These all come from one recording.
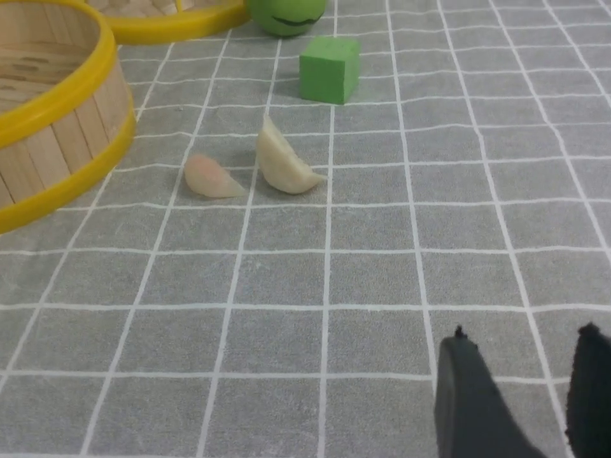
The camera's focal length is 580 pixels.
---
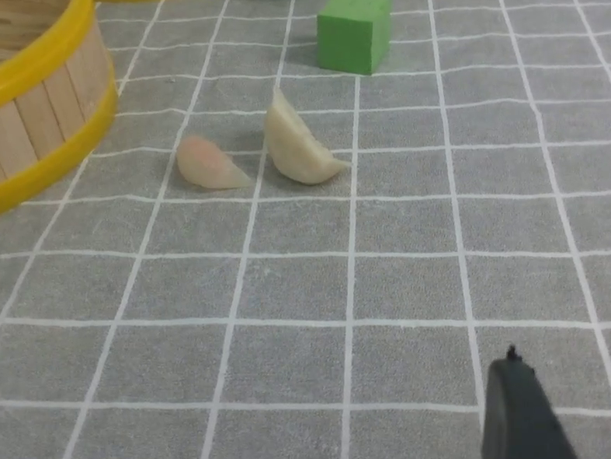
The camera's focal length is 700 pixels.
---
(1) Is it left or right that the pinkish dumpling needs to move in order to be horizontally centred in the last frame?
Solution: Right
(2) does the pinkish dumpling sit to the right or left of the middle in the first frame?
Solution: Left
